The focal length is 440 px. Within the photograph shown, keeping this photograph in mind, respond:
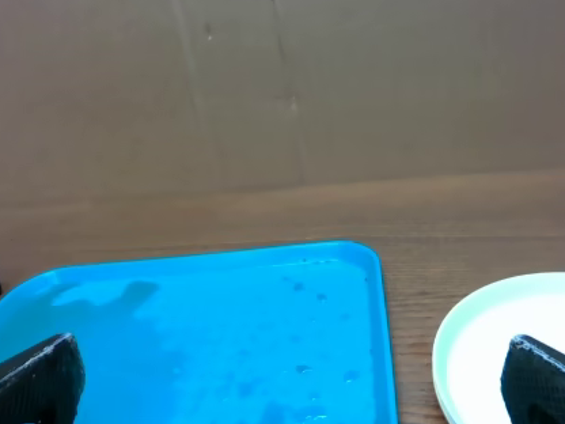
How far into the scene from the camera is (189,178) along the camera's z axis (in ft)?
2.35

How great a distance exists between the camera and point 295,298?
1.371ft

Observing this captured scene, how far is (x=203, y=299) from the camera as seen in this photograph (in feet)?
1.46

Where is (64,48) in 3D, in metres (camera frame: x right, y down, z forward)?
(-0.332, -0.250, 0.667)

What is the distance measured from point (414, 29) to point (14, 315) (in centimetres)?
56.9

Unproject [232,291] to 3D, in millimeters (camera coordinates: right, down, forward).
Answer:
(-50, 80, 447)

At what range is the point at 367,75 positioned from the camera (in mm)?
573

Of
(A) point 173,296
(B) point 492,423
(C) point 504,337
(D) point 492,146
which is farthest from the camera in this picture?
(D) point 492,146

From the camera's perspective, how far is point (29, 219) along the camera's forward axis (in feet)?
2.50

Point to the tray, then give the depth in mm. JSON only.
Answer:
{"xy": [186, 339], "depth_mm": 396}

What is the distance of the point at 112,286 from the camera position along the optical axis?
501 mm

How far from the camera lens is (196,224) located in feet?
2.00

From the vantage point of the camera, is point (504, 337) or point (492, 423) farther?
point (504, 337)

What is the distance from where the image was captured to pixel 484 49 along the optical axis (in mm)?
523

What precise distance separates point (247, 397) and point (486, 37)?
0.48m

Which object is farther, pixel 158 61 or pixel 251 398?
pixel 158 61

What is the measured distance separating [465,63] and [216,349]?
44.2cm

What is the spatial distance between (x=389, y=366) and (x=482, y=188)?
0.33 meters
